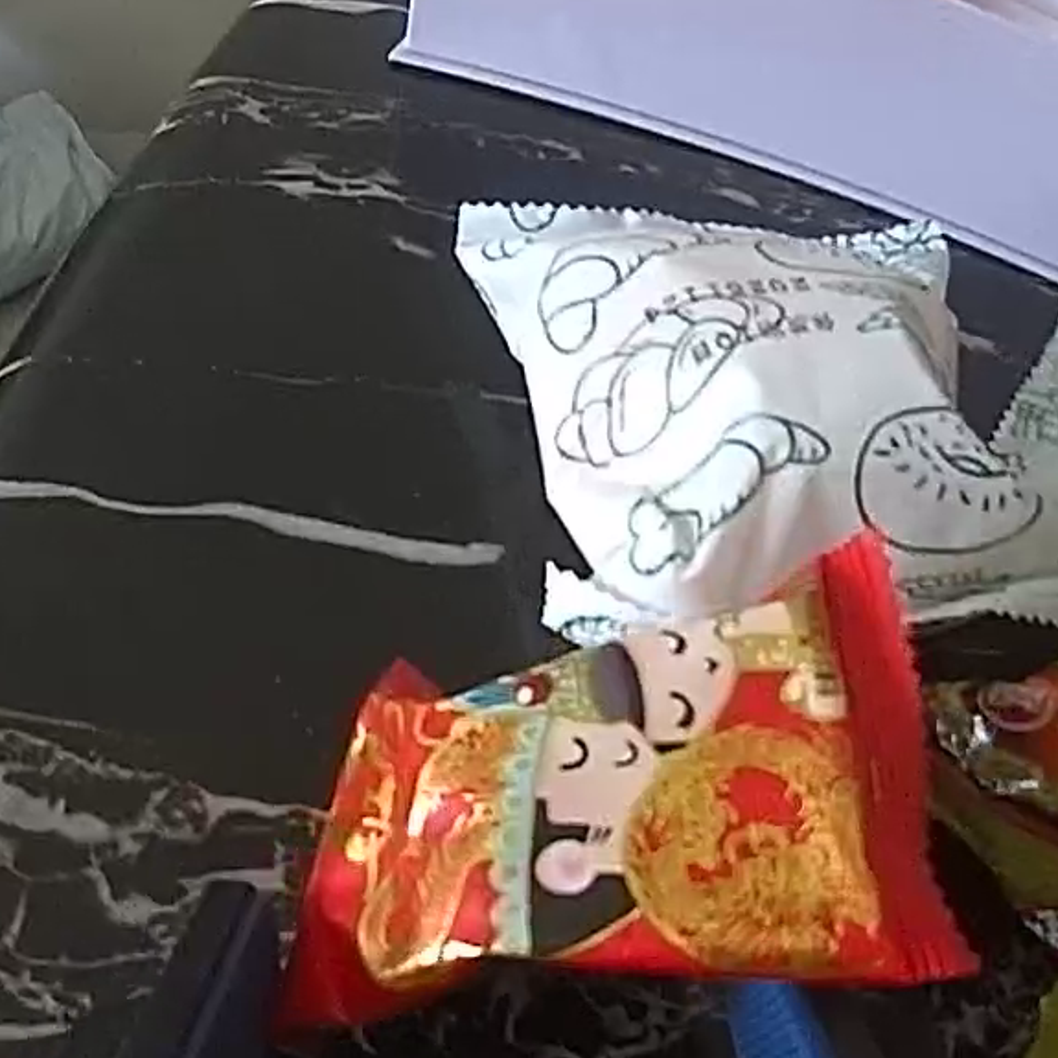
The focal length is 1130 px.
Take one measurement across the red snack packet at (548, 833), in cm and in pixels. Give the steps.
Real size ≈ 6.6 cm
Edge pixels: (308, 885), (923, 753)
Size in pixels = sqrt((923 - 308)^2 + (885 - 753)^2) = 629 px
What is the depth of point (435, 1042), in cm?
12.9
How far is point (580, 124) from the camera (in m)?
0.256
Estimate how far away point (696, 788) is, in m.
0.107
